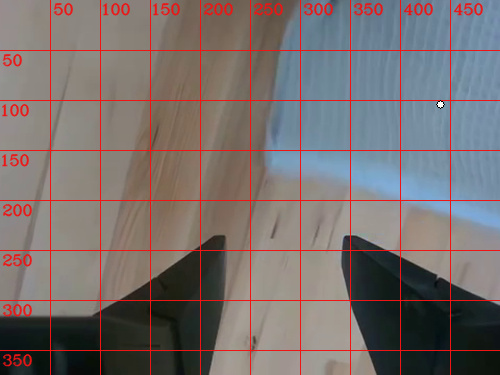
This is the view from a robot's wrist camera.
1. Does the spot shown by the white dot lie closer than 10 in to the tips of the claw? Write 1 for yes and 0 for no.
1
